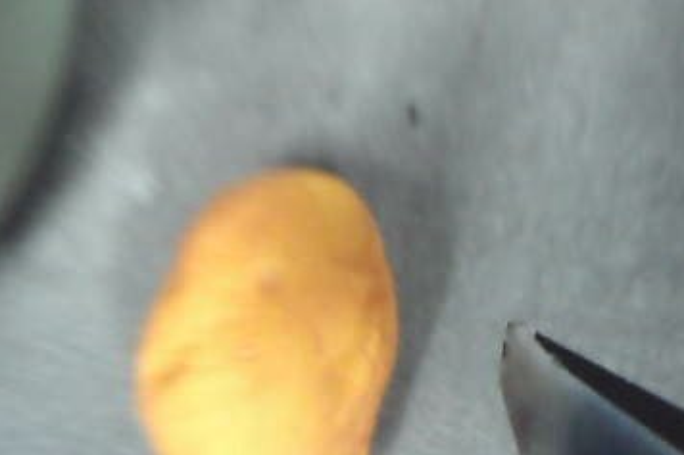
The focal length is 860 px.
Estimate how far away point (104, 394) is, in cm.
27.1
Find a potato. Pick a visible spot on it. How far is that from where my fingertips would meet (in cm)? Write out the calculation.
Where the fingertips would meet: pixel (214, 344), depth: about 13.4 cm
Potato: pixel (266, 352), depth: about 19.7 cm
Forward = object depth - fingertip depth = 19.7 - 13.4 = 6.3 cm
Right of the fingertips: about 1.2 cm
Down from the fingertips: about 1.4 cm
Straight-line distance = sqrt(forward^2 + right^2 + down^2) = sqrt(6.3^2 + 1.2^2 + 1.4^2) = 6.6 cm
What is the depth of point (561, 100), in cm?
25.2
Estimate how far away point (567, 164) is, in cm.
24.8
